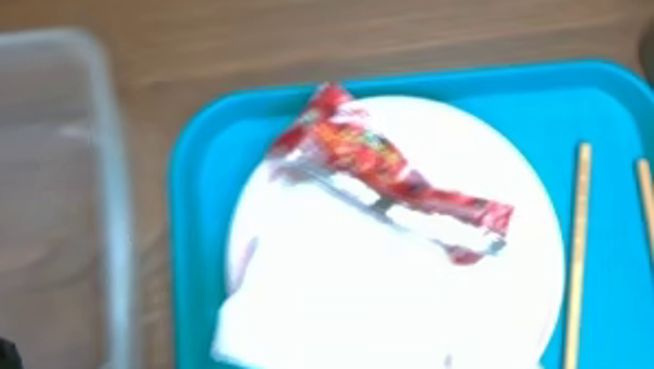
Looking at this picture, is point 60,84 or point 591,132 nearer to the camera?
point 60,84

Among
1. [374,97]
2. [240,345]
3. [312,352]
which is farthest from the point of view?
[374,97]

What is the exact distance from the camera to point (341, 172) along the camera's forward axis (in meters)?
0.39

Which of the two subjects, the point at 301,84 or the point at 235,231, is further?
the point at 301,84

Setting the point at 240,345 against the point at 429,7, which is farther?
the point at 429,7

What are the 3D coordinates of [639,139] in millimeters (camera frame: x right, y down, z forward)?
(197, -28, 436)

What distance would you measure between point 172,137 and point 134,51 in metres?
0.06

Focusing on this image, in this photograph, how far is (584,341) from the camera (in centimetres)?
41.0

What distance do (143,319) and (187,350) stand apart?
3.4 cm

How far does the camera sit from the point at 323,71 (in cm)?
44.6

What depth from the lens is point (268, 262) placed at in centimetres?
40.3

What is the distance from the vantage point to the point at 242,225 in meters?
0.40

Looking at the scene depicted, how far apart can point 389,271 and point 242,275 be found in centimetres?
8.3

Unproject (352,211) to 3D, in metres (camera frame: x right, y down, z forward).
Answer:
(0.014, 0.015, 0.400)

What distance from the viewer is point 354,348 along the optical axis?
1.326 ft

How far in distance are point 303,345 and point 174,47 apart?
19.8 centimetres

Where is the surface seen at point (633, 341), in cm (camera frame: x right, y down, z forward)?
(17.8, 9.1, 41.0)

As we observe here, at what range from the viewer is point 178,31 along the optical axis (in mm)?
449

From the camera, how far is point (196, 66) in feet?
1.46

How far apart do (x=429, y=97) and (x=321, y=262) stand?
12.1cm

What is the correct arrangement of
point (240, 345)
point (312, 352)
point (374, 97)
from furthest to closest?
point (374, 97) > point (312, 352) > point (240, 345)

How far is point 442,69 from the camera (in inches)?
17.58

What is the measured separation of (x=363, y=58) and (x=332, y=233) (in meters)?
0.12
